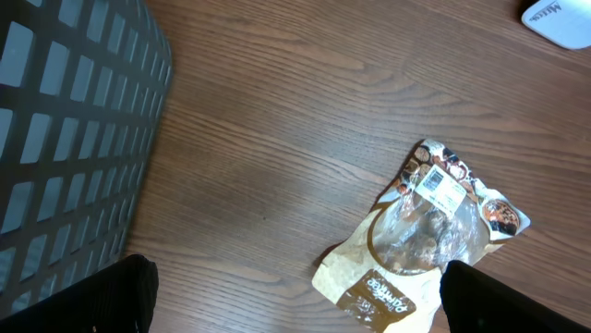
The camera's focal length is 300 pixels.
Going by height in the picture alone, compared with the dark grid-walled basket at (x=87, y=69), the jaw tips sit lower.
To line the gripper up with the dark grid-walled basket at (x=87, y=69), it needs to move 0.128 m left.
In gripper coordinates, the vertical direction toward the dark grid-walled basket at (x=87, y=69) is up.
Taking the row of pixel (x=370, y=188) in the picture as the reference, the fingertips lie below it.
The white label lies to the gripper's right.
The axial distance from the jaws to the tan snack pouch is 0.212 m.
